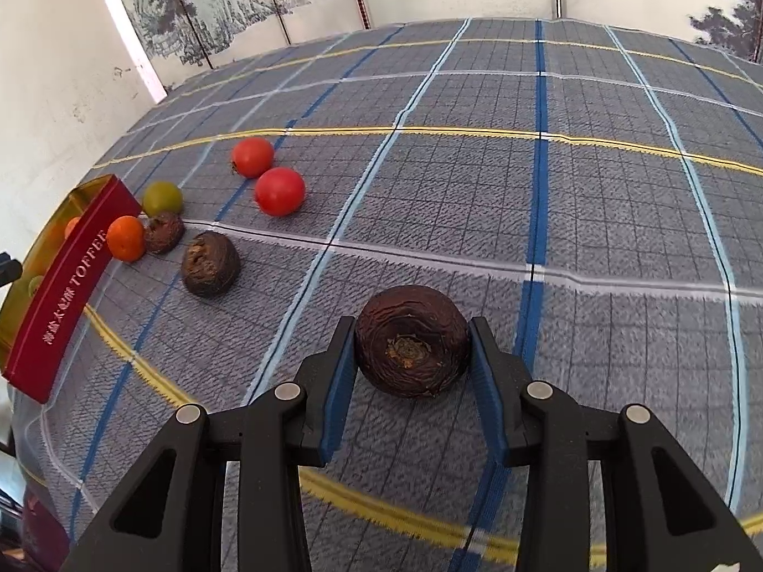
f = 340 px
1. Bucketing x into two bins where bin 0 is the right half, which does the orange near (126, 246) fall in, column 1 or column 0?
column 1
2. Which way should the camera turn, left or right, for the dark wrinkled round fruit near (163, 231) to leave the frame before whatever is at the centre of the current view does?
right
3. Scanning the photo from the right edge inward, does the orange near (126, 246) show up later than the dark brown wrinkled fruit near (412, 336)?
yes
4. With a horizontal ruler's zero at the left edge of the photo, which has the smaller reading, the dark brown wrinkled fruit near (412, 336) or the dark wrinkled round fruit near (163, 231)?
the dark wrinkled round fruit
5. Would a camera move just long enough to touch the orange near (126, 246) be too short to touch the dark brown wrinkled fruit near (412, 336)?
no
